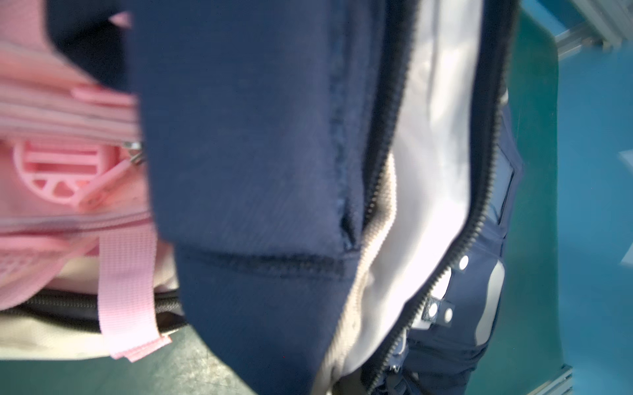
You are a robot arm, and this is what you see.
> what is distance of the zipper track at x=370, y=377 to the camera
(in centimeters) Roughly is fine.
10
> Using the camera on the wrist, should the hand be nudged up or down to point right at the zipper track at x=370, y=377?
down
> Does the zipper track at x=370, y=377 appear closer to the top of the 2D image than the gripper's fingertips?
no
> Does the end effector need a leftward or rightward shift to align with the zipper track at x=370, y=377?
right
